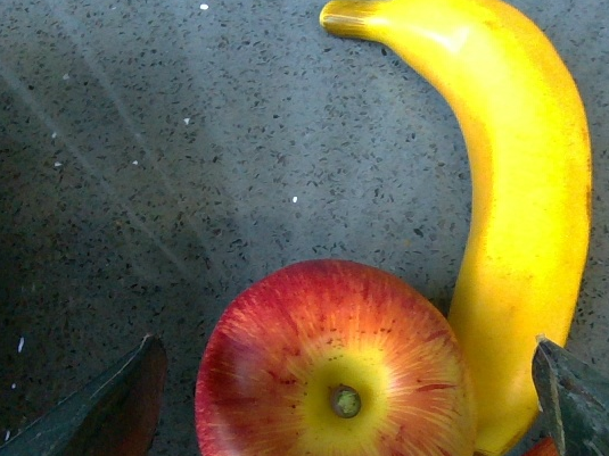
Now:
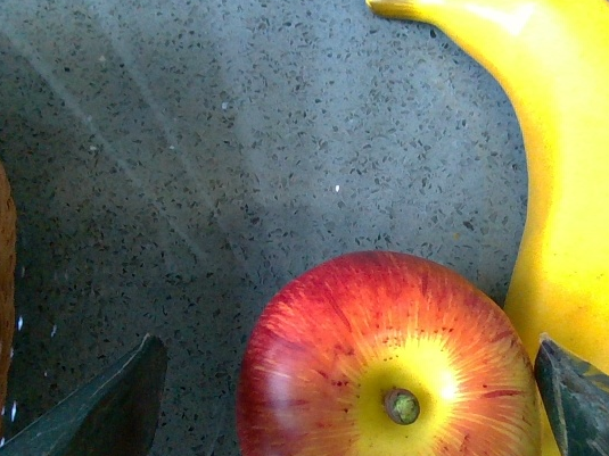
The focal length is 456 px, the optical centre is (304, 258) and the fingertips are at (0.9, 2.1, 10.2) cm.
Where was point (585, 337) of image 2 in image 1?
[517, 334]
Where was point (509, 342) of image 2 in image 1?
[442, 341]
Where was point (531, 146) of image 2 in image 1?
[474, 157]
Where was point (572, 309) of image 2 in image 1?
[505, 309]
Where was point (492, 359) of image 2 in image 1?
[426, 357]
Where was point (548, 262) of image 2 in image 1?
[484, 266]
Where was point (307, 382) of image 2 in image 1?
[258, 382]
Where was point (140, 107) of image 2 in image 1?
[104, 124]
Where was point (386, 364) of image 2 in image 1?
[331, 363]
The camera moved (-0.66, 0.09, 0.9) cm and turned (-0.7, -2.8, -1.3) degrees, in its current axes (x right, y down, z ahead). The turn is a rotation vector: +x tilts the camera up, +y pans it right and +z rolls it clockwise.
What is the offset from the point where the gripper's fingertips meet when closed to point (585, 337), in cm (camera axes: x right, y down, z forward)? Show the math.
Match in image 1: (517, 334)
Lens distortion: small
Without the rotation = (517, 334) rotated by (0.7, 2.8, 1.3) degrees = (543, 335)
Parallax in x = 543 - 585 = -42 px
Pixels from centre = 543 - 304 = 239 px
Depth = (focal length * move right - pixels from centre * move ahead) / parallax = (456 * (-0.66) - 239 * 0.9) / (-42) = (-300.96 - 215.1) / (-42) = -516.06 / (-42) = 12.3 cm
Right of the camera = (x - centre x) * depth / focal length = (585 - 304) * 12.3 / 456 = 7.6 cm
Down from the camera = (y - centre y) * depth / focal length = (337 - 258) * 12.3 / 456 = 2.1 cm
From the fingertips = (right, down, depth) - fingertips = (7.6, 2.1, 12.3) - (0.9, 2.1, 10.2) = (6.7, 0.0, 2.1) cm
Between the fingers? no
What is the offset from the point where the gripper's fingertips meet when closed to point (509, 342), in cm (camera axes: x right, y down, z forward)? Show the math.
Match in image 1: (442, 341)
Lens distortion: small
Without the rotation = (442, 341) rotated by (0.7, 2.8, 1.3) degrees = (464, 340)
Parallax in x = 464 - 509 = -45 px
Pixels from centre = 464 - 304 = 160 px
Depth = (focal length * move right - pixels from centre * move ahead) / parallax = (456 * (-0.66) - 160 * 0.9) / (-45) = (-300.96 - 144) / (-45) = -444.96 / (-45) = 9.9 cm
Right of the camera = (x - centre x) * depth / focal length = (509 - 304) * 9.9 / 456 = 4.5 cm
Down from the camera = (y - centre y) * depth / focal length = (342 - 258) * 9.9 / 456 = 1.8 cm
From the fingertips = (right, down, depth) - fingertips = (4.5, 1.8, 9.9) - (0.9, 2.1, 10.2) = (3.6, -0.3, -0.3) cm
Between the fingers? maybe
